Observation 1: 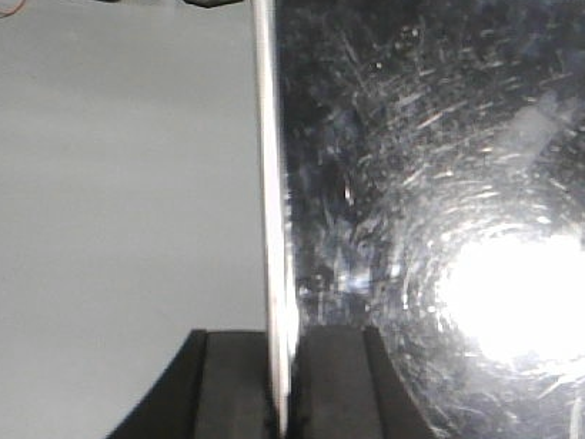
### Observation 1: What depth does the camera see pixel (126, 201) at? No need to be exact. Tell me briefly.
The picture puts pixel (126, 201) at a depth of 1.66 metres.

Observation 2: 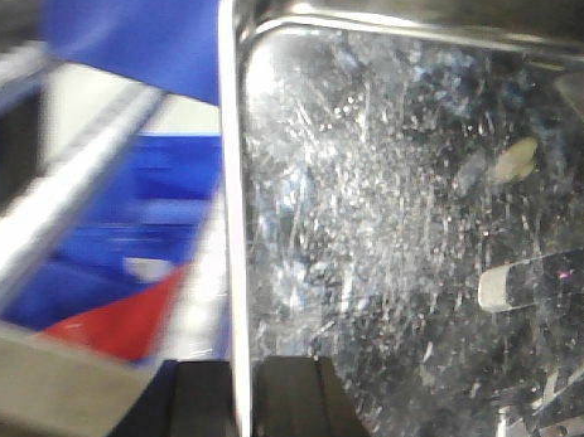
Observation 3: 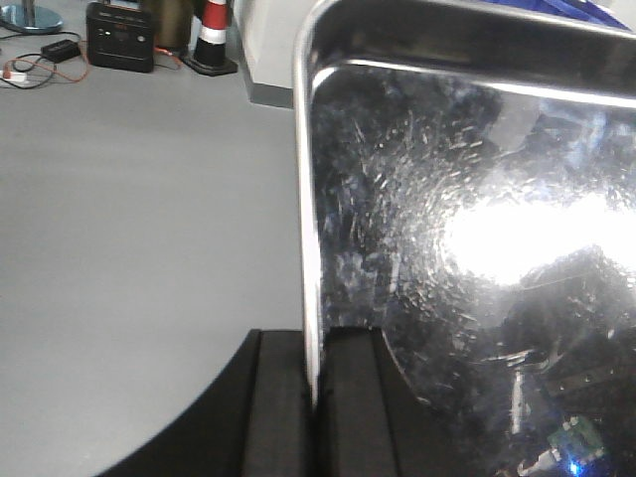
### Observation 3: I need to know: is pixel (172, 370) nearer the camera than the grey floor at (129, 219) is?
Yes.

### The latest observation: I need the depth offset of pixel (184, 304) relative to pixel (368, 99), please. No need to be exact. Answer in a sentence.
Measured from the camera, pixel (184, 304) sits behind pixel (368, 99) by 1.11 metres.

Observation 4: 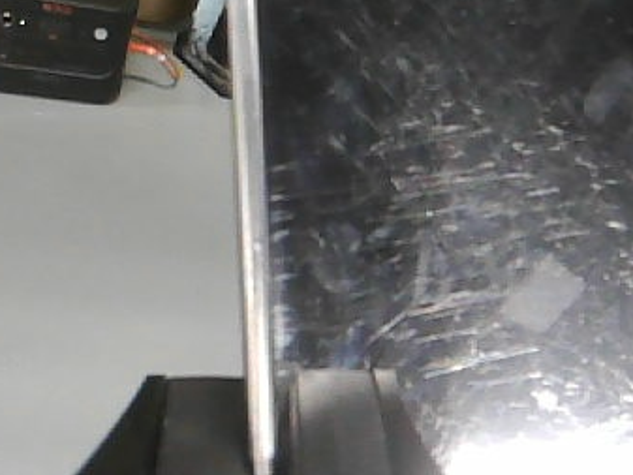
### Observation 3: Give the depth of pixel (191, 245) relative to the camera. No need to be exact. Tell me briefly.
The camera sees pixel (191, 245) at a depth of 1.49 metres.

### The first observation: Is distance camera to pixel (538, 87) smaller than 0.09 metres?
No.

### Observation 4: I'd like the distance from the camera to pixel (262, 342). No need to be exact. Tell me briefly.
The z-distance from the camera to pixel (262, 342) is 0.11 metres.

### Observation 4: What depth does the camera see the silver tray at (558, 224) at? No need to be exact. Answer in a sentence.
The silver tray at (558, 224) appears at a camera distance of 0.19 metres.

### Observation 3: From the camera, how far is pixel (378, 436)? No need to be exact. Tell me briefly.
The camera is separated from pixel (378, 436) by 0.08 metres.

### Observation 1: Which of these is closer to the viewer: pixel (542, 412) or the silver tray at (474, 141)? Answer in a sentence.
Checking pixel (542, 412) against the silver tray at (474, 141), the one with less depth is pixel (542, 412).

